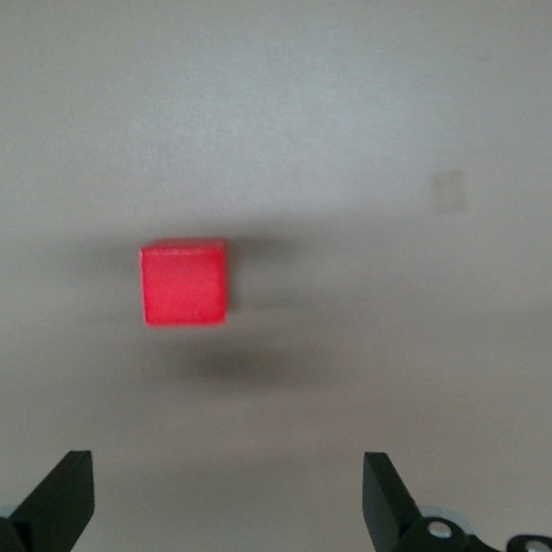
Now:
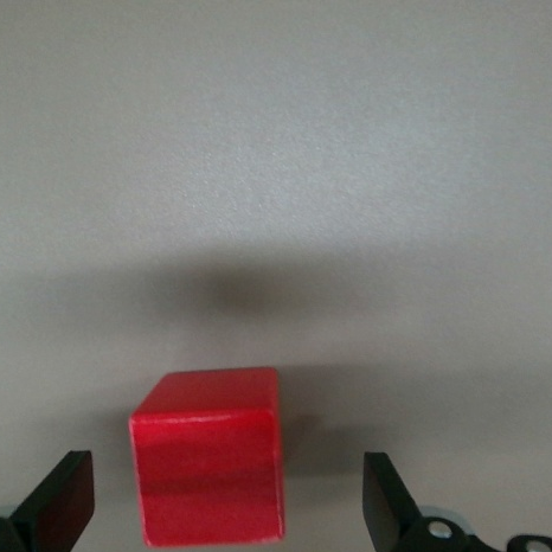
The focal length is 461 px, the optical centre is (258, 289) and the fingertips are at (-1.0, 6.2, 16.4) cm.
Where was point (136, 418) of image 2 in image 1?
[143, 250]
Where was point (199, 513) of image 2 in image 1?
[177, 304]
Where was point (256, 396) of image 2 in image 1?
[213, 245]
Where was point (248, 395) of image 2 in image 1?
[208, 245]
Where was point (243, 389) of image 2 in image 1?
[206, 243]
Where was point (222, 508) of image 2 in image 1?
[190, 302]
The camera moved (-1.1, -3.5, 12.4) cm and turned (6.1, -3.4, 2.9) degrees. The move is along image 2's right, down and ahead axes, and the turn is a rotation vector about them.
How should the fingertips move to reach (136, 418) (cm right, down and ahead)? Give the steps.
Match in image 1: (143, 250)
Lens distortion: small
With the camera's turn undone = (143, 250) rotated by (-6.1, 3.4, -2.9) degrees = (171, 304)
Disparity in y = 304 - 418 = -114 px
Pixels from centre = 304 - 289 = 15 px
Depth = (focal length * move down - pixels from centre * move ahead) / disparity = (461 * (-3.5) - 15 * 12.4) / (-114) = (-1613.5 - 186) / (-114) = -1799.5 / (-114) = 15.8 cm
Right of the camera = (x - centre x) * depth / focal length = (136 - 258) * 15.8 / 461 = -4.2 cm
Down from the camera = (y - centre y) * depth / focal length = (418 - 289) * 15.8 / 461 = 4.4 cm
From the fingertips = (right, down, depth) - fingertips = (-4.2, 4.4, 15.8) - (-1.0, 6.2, 16.4) = (-3.2, -1.8, -0.6) cm
Would closing now pinch that exact spot? no
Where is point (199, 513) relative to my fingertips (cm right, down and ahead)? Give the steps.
Match in image 1: (177, 304)
Lens distortion: small
With the camera's turn undone = (177, 304) rotated by (-6.1, 3.4, -2.9) degrees = (206, 357)
Disparity in y = 357 - 513 = -156 px
Pixels from centre = 357 - 289 = 68 px
Depth = (focal length * move down - pixels from centre * move ahead) / disparity = (461 * (-3.5) - 68 * 12.4) / (-156) = (-1613.5 - 843.2) / (-156) = -2456.7 / (-156) = 15.7 cm
Right of the camera = (x - centre x) * depth / focal length = (199 - 258) * 15.7 / 461 = -2.0 cm
Down from the camera = (y - centre y) * depth / focal length = (513 - 289) * 15.7 / 461 = 7.6 cm
From the fingertips = (right, down, depth) - fingertips = (-2.0, 7.6, 15.7) - (-1.0, 6.2, 16.4) = (-1.0, 1.4, -0.7) cm
Would closing now pinch that exact spot? maybe
